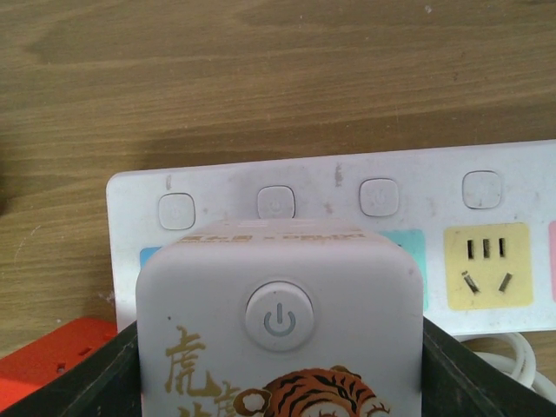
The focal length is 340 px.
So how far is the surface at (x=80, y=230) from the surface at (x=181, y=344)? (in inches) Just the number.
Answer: 5.5
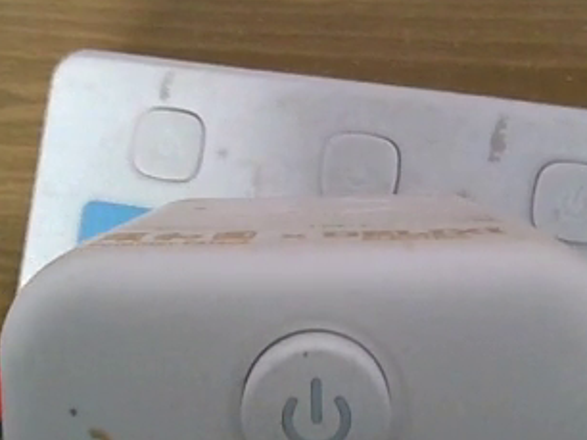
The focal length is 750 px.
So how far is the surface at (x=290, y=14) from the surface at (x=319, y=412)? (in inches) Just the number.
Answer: 5.5
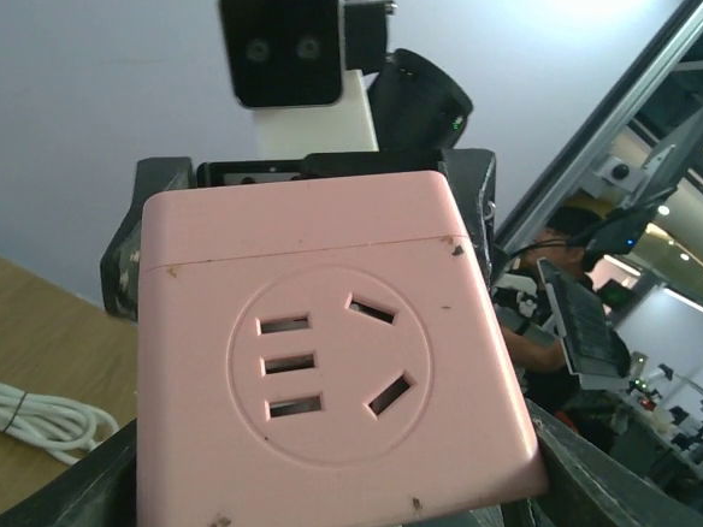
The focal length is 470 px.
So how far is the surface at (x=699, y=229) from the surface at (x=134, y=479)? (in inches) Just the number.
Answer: 157.4
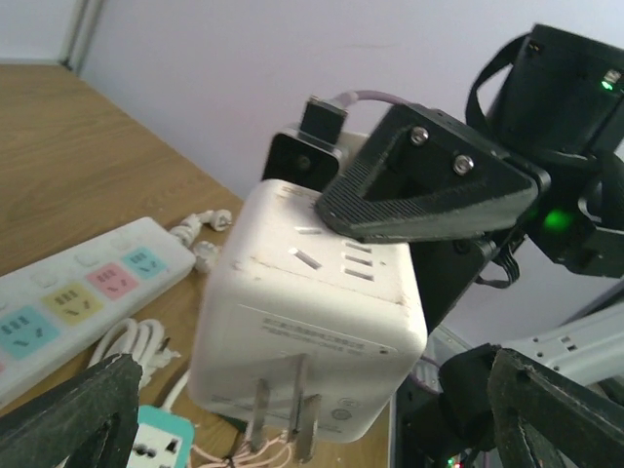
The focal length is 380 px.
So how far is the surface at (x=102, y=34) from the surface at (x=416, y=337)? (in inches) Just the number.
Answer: 30.6
